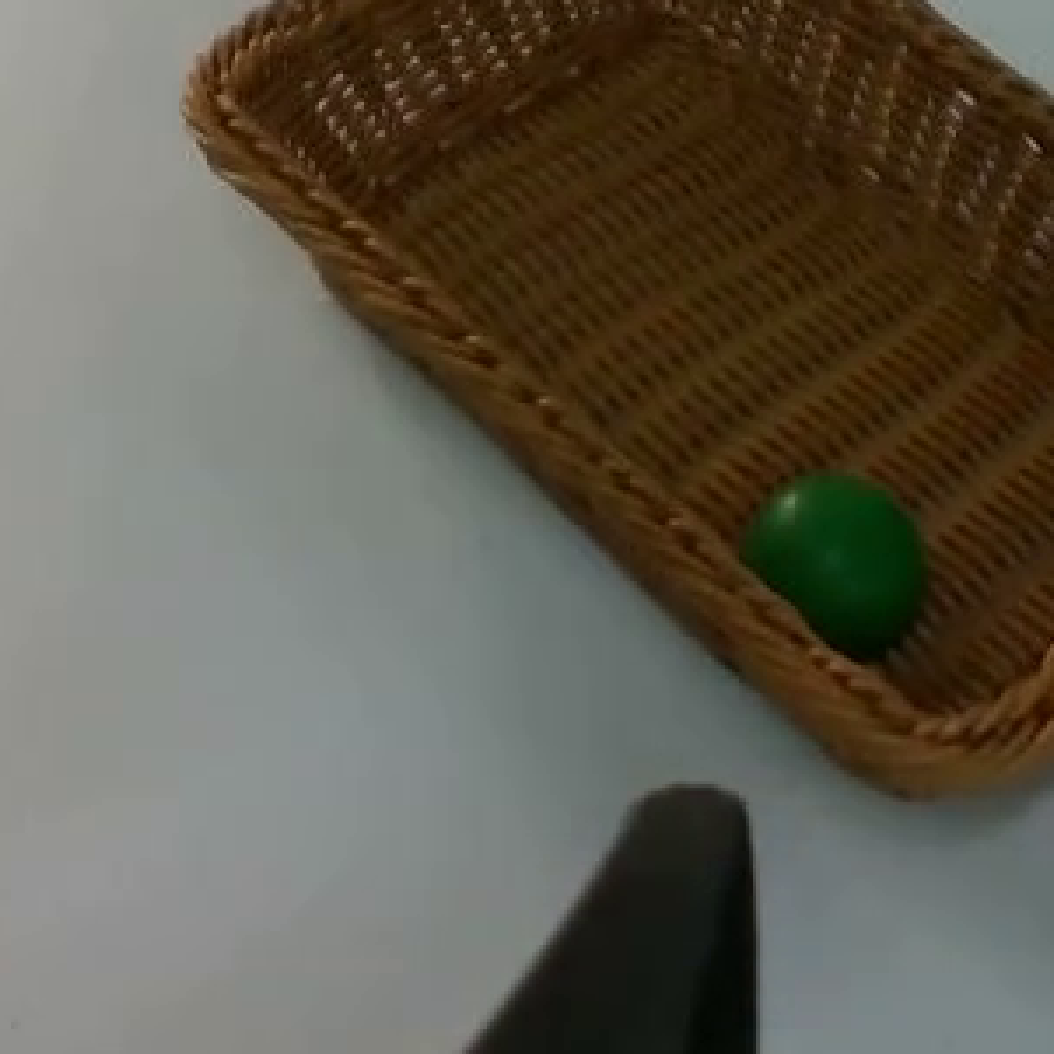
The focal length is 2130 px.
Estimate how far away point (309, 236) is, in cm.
52.6
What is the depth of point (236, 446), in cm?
55.9
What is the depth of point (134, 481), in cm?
54.9
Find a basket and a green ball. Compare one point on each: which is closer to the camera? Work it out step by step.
Basket: pixel (723, 229), depth ≈ 61.7 cm
Green ball: pixel (831, 544), depth ≈ 49.1 cm
Depths: 49.1 < 61.7
Answer: green ball
